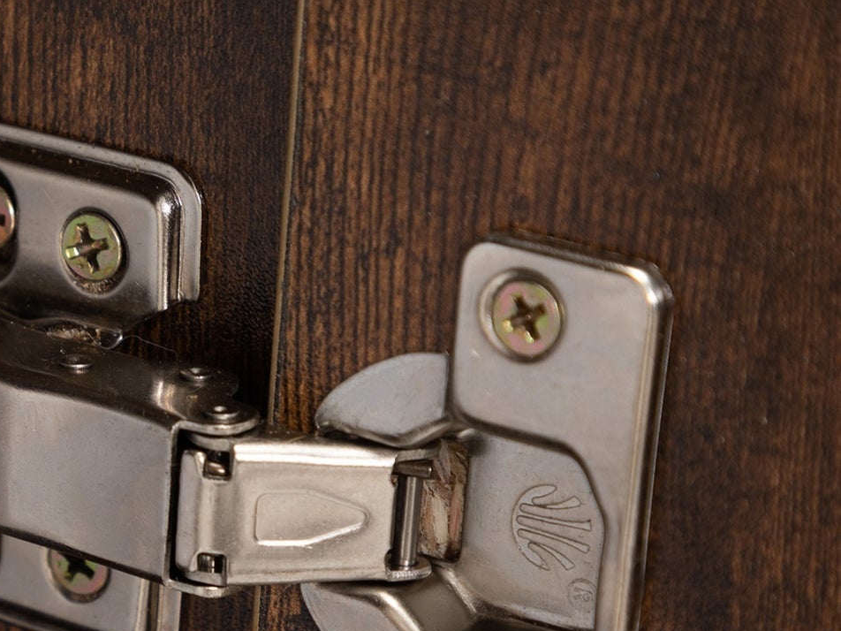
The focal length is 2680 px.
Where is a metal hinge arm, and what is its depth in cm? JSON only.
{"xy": [315, 510], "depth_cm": 25.5}
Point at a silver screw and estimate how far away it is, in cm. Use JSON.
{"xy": [526, 317], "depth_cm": 24.4}
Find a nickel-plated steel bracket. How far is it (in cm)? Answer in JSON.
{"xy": [226, 497], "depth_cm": 25.4}
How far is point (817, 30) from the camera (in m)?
0.228
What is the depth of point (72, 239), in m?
0.292
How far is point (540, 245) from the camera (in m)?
0.242
